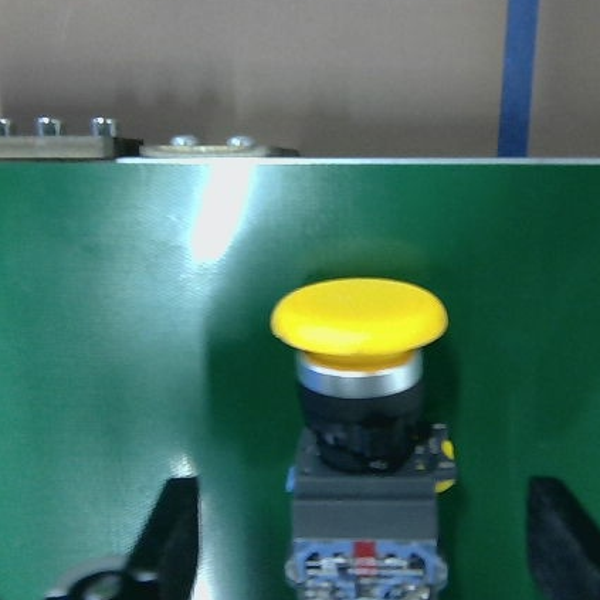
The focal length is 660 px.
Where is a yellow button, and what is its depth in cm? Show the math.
Position in the image: (349, 322)
Edge pixels: (271, 324), (446, 324)
Apparent size = 446 - 271 = 175 px
Actual size: about 4.1 cm
Distance from the camera = focal length * actual size / apparent size = 660 * 4.1 / 175 = 15.5 cm
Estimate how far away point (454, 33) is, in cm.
22.1
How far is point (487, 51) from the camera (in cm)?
22.1
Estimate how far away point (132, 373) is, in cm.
17.8
